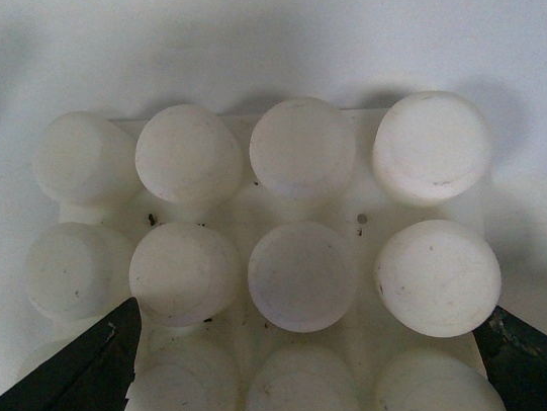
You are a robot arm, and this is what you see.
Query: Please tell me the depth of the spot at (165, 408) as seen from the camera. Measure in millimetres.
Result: 89 mm.
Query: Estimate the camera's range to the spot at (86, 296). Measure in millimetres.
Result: 97 mm.
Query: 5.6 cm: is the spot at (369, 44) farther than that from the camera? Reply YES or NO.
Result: YES.
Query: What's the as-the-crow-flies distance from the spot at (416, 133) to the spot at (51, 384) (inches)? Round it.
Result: 3 in.
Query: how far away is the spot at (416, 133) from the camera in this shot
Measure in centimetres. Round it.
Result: 9 cm.
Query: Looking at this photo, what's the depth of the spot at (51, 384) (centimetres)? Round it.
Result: 7 cm.
